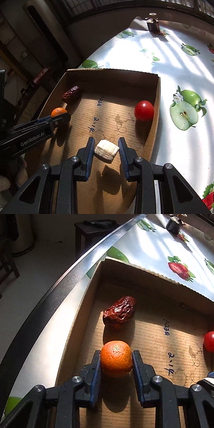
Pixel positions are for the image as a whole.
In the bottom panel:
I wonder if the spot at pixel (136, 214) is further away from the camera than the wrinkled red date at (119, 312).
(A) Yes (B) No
(A)
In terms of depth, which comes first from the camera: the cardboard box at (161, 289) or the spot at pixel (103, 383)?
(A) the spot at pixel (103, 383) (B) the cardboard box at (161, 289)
(A)
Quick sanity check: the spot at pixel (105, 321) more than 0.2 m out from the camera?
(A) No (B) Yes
(A)
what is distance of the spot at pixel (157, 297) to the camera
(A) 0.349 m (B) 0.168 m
(B)
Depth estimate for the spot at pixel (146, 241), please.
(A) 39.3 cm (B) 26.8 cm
(B)
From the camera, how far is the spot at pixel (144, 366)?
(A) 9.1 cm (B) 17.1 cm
(A)
